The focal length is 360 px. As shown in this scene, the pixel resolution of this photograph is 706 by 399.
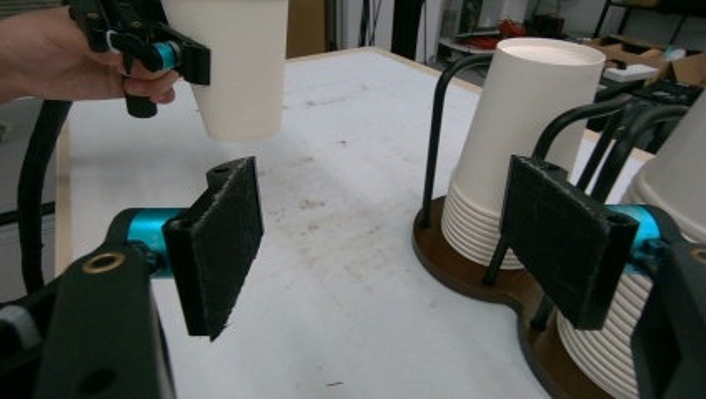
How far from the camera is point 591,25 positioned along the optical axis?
2.878 meters

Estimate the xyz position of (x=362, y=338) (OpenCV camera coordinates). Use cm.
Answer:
(0.5, 8.2, 21.1)

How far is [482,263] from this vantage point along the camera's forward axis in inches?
9.51

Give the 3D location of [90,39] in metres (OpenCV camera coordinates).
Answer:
(-0.150, -0.092, 0.205)

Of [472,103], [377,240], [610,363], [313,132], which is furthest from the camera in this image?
[472,103]

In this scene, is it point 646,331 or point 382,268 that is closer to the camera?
point 646,331

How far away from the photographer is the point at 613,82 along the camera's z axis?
4.838ft

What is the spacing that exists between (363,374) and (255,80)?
185mm

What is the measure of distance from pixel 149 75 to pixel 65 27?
54mm

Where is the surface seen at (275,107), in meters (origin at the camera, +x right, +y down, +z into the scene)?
(-0.053, -0.063, 0.248)

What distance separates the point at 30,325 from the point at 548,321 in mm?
227

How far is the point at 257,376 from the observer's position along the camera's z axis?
19.2 cm

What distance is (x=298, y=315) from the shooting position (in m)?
0.224

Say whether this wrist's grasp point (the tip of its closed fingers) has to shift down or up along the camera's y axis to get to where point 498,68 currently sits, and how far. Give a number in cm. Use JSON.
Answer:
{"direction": "up", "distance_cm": 7.6}

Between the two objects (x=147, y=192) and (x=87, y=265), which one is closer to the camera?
(x=87, y=265)

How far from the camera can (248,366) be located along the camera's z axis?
0.197m

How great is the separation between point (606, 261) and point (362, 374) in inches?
6.04

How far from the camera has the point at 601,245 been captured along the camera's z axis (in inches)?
2.83

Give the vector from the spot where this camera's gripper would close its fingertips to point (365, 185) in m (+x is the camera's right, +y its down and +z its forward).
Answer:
(0.003, -0.019, 0.224)

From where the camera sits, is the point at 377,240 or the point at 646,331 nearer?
the point at 646,331

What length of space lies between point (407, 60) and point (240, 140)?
0.499 meters

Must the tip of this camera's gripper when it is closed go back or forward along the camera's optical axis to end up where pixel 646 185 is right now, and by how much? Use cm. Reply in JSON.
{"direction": "forward", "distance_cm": 3.6}

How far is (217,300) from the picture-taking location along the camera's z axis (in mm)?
80

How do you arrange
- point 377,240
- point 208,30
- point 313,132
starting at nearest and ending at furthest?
point 208,30 → point 377,240 → point 313,132

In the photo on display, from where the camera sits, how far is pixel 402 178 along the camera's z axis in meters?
0.346

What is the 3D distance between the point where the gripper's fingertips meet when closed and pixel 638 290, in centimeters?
12.2

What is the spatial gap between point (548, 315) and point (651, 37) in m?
3.327
